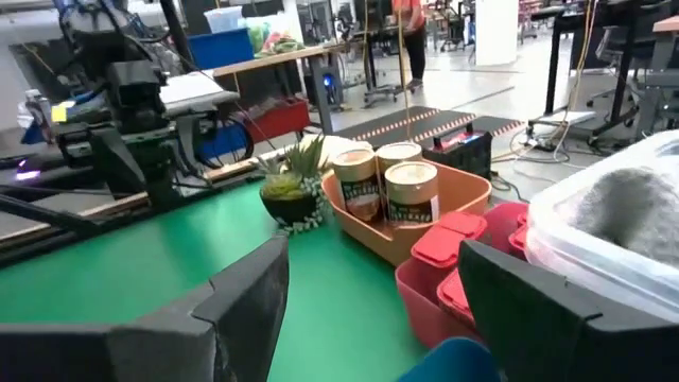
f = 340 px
Operator: I'd like the distance from the camera to pixel (121,235). Use a full sentence.
Robot: Pixel (121,235) lies at roughly 613 millimeters from the camera.
Operator: Tell me if pixel (209,273) is farther away than pixel (128,196). Answer yes or no.
Robot: No.
Operator: Q: distance between pixel (388,104) and pixel (174,198)? Use a full sentence.
Robot: A string stretched from pixel (388,104) to pixel (174,198) would measure 4262 millimeters.
